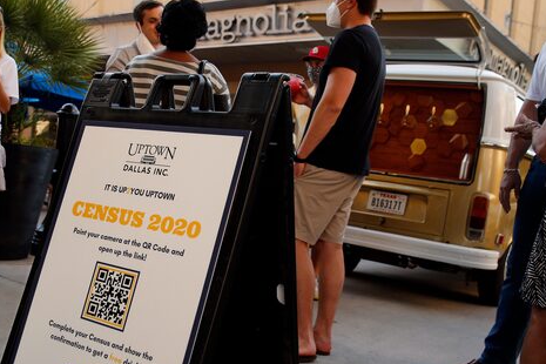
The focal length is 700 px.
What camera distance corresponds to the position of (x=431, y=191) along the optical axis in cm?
617

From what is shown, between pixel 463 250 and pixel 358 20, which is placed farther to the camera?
pixel 463 250

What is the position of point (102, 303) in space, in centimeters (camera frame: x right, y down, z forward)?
(-53, 38, 212)

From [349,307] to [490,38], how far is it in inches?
525

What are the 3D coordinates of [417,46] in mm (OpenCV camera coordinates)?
(1507, -1416, 7608)

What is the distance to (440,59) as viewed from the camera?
7702mm

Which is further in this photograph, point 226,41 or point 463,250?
point 226,41

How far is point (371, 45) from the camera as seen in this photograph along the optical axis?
3.71 m

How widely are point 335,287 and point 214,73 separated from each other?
1407mm

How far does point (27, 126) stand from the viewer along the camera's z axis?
6.74 meters

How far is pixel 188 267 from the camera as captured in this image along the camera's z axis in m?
2.02

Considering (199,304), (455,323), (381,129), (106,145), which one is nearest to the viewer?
(199,304)

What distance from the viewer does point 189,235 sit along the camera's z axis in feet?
6.76

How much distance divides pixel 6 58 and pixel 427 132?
365cm

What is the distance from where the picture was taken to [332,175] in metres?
3.79

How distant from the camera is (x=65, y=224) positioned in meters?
2.32

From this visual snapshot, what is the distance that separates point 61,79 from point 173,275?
228 inches

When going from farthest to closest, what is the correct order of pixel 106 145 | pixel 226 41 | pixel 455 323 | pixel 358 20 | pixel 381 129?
pixel 226 41 → pixel 381 129 → pixel 455 323 → pixel 358 20 → pixel 106 145

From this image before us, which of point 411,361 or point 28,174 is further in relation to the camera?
point 28,174

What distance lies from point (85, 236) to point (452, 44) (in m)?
5.86

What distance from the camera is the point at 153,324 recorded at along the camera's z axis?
201 cm

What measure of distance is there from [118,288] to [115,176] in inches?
15.2

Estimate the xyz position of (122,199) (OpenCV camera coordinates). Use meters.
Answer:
(-0.49, 0.05, 2.23)
